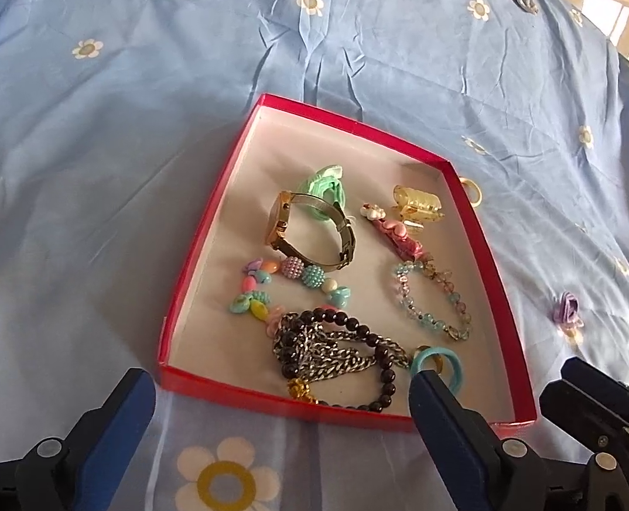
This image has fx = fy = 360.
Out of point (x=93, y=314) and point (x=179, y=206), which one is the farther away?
point (x=179, y=206)
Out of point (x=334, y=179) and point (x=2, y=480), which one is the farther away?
point (x=334, y=179)
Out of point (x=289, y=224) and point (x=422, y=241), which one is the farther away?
point (x=422, y=241)
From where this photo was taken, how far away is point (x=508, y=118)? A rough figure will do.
54 cm
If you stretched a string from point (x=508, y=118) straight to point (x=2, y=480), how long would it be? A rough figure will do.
71 cm
